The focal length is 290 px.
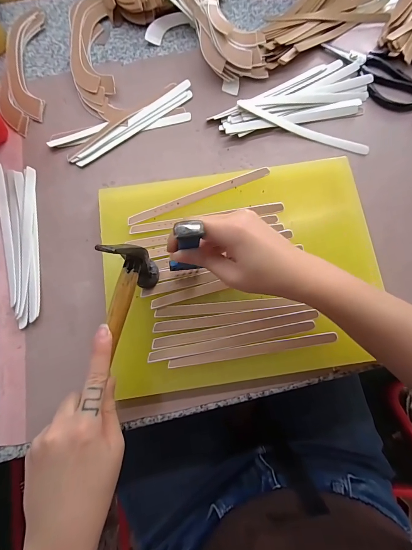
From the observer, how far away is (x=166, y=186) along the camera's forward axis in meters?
0.408

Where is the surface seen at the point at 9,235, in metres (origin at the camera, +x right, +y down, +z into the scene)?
(-0.267, -0.054, 0.398)

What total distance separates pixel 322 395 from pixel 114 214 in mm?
475

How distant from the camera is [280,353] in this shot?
363 mm

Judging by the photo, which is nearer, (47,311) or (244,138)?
(47,311)

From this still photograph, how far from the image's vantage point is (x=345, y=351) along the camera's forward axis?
1.147 ft

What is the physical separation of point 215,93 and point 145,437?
58.6 cm

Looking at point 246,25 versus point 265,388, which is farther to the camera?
point 246,25

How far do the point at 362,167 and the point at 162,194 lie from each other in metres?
0.301

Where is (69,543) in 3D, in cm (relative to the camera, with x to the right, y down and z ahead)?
(-10.4, 20.3, 22.2)

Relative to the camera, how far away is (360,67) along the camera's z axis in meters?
0.450

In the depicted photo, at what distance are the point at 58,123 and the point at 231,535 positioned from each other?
23.78 inches

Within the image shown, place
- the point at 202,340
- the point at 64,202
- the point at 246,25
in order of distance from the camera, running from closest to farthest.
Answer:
the point at 202,340 < the point at 64,202 < the point at 246,25

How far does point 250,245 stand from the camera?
10.12 inches

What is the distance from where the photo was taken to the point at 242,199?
0.391 meters

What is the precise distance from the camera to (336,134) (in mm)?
438

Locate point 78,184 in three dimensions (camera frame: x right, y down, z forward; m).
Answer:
(-0.181, -0.128, 0.416)

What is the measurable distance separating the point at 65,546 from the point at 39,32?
667 millimetres

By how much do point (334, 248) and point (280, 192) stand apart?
0.332 feet

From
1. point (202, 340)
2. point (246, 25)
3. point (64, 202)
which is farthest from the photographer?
point (246, 25)

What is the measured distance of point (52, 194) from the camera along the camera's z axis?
412 mm

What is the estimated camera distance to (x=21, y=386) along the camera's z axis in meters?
0.356

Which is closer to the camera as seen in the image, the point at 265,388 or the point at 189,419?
the point at 265,388
